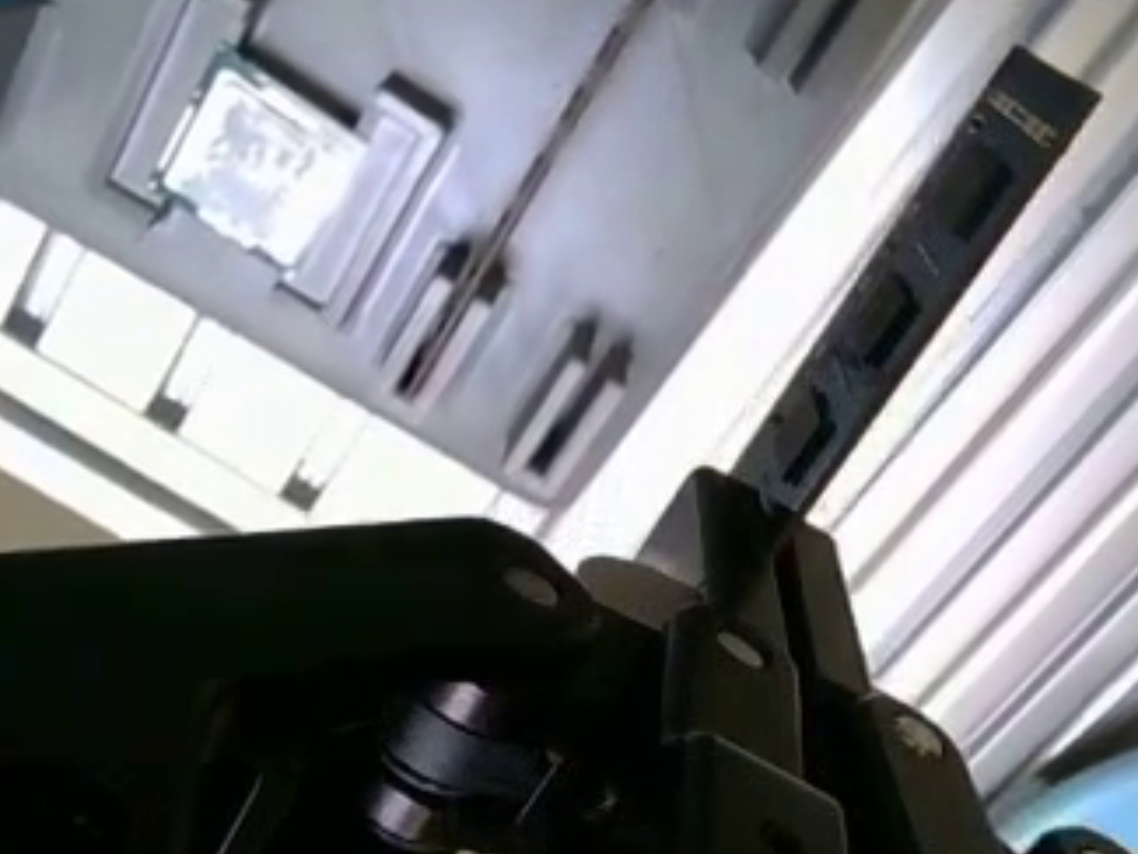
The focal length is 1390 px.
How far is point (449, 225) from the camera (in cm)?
32.6
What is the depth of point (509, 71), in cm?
31.0
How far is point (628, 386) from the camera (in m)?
0.345
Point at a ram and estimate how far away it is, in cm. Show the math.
Position in the image: (919, 257)
Opposite edges: (764, 487), (1057, 73)
Span in the image = √((1057 − 764)² + (487 − 73)²) = 507 px
Actual span ≈ 5.2 cm
Depth = focal length × actual span / span in the image = 1390 × 5.2 / 507 = 14.3 cm
